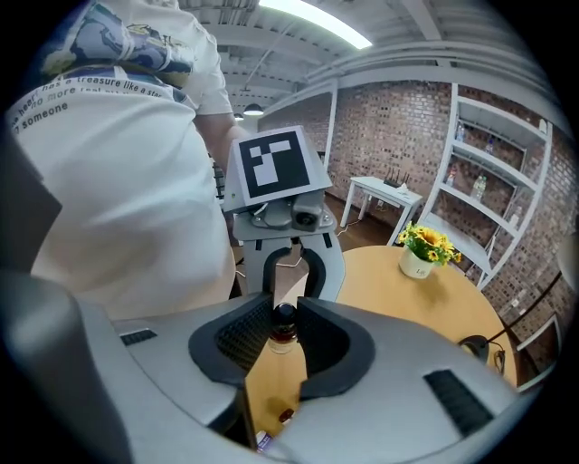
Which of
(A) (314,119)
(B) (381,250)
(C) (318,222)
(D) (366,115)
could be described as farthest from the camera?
(A) (314,119)

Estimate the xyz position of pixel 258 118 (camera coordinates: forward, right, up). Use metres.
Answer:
(5.467, -1.357, 5.161)

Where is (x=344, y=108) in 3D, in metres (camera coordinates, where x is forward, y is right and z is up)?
(2.091, 1.143, 2.343)

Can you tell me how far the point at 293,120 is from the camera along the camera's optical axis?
362.7 cm

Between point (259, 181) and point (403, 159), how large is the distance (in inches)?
96.91

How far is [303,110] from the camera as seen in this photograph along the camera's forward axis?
310.4 centimetres

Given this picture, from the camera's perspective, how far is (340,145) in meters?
2.491

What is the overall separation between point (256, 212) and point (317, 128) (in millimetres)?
3727

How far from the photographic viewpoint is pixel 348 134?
2236 millimetres

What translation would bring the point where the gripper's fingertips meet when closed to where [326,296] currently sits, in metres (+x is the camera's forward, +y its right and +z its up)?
(0.009, 0.044, -0.012)

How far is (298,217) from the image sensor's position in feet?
0.363

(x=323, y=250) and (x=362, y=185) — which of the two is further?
(x=362, y=185)

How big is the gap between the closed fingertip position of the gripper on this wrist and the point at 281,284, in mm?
1278

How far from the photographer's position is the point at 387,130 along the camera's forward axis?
1.588 meters

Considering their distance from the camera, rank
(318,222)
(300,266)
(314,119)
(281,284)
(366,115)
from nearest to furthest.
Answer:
(318,222)
(281,284)
(300,266)
(366,115)
(314,119)

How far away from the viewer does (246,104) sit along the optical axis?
4.444 meters

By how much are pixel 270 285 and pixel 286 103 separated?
17.529 feet

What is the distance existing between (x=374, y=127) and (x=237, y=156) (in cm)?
275.7

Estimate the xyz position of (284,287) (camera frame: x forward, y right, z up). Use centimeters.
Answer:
(124.7, -2.1, -59.1)

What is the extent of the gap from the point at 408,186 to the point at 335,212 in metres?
1.310

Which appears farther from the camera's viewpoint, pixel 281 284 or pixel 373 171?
pixel 373 171

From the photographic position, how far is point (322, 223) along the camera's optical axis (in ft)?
0.412

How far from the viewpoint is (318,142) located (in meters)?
3.004

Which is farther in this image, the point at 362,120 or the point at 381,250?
the point at 362,120

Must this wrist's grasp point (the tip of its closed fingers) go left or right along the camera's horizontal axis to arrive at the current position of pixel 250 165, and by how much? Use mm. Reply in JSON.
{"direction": "left", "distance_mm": 22}

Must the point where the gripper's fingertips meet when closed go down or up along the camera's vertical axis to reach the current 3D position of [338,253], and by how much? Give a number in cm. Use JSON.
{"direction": "up", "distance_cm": 2.7}

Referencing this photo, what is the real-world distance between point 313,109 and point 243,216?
404.5cm
